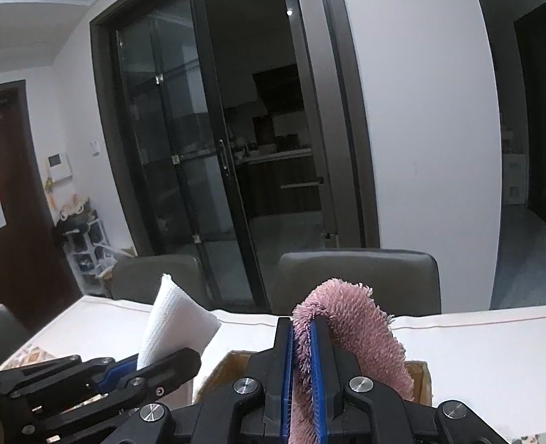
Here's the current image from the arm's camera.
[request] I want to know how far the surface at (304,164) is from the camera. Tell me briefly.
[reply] The camera is 3.30m from the surface at (304,164).
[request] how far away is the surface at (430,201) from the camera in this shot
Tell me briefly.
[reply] 1.19m or so.
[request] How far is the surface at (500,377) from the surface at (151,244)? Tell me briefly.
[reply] It's about 2.09m.
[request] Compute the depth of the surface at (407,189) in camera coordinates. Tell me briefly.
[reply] 1.21m from the camera.
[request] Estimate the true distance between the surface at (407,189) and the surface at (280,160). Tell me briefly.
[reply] About 2.30m, straight-line.
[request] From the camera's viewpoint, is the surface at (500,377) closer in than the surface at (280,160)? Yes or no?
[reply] yes
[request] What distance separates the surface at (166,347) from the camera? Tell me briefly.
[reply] It's roughly 0.15m from the lens.
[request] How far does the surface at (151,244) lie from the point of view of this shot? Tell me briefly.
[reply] 2.03m or so.
